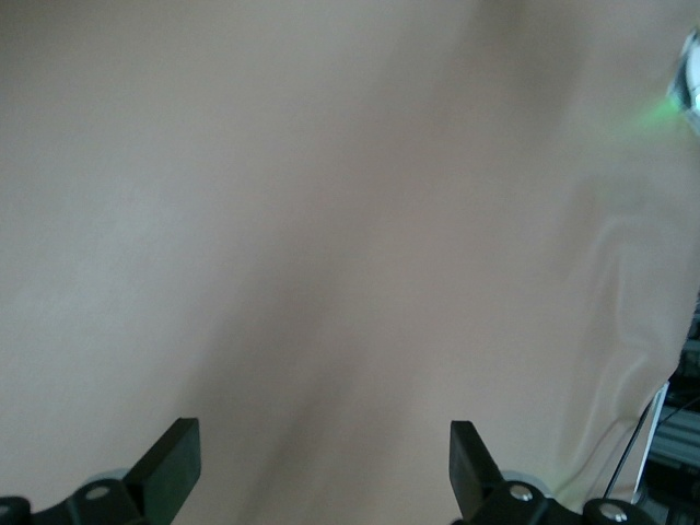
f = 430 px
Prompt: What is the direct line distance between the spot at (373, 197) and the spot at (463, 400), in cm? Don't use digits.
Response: thirty-three centimetres

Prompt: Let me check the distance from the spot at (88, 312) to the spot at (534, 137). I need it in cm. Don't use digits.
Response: seventy-one centimetres

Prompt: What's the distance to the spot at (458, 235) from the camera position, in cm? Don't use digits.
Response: sixty-five centimetres

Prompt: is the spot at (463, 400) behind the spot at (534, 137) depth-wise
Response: no

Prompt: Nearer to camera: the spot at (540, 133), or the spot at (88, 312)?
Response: the spot at (88, 312)

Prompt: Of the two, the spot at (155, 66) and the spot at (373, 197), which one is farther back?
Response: the spot at (373, 197)

